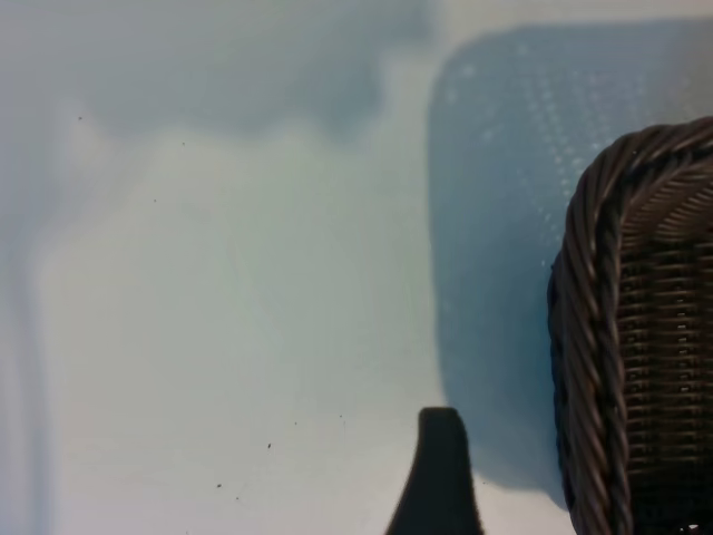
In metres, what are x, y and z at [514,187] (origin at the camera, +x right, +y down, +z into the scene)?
(0.043, -0.019, 0.165)

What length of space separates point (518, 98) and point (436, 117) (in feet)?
0.079

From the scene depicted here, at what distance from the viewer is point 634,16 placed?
164 millimetres

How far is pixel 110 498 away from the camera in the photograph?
0.162 metres

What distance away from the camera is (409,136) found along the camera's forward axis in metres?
0.161

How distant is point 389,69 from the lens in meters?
0.158

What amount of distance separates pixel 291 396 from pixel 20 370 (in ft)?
0.238

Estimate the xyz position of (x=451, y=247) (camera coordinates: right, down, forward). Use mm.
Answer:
(25, -1, 165)

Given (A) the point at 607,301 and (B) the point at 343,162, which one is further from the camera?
(B) the point at 343,162

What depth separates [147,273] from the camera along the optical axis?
157mm

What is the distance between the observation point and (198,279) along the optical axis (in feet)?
0.520

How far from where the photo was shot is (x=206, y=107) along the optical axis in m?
0.154

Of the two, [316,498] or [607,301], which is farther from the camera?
[316,498]

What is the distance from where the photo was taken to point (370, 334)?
0.541 feet

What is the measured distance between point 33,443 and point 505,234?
0.143m

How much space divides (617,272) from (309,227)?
0.261 ft

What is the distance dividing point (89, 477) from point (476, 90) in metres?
0.152

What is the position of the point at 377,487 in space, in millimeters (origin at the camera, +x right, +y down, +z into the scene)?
(4, 69, 169)

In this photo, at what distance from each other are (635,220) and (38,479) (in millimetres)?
175

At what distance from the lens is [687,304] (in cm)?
16.0
